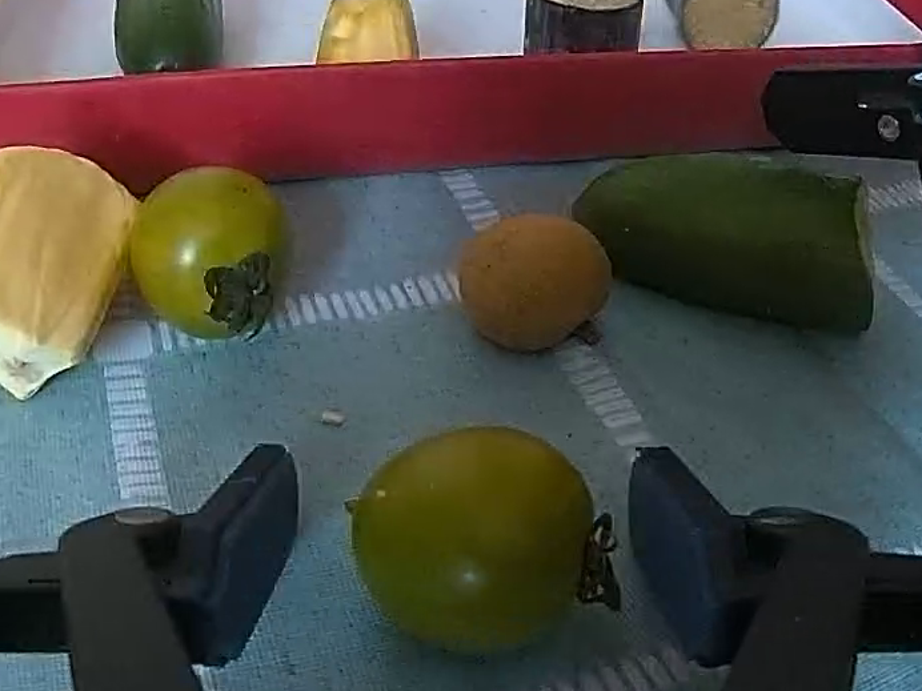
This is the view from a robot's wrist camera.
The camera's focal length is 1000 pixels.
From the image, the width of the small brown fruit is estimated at 3.1 cm.
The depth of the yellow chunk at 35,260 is 17.5 cm.
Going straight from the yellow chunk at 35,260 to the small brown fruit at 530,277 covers 9.6 cm.
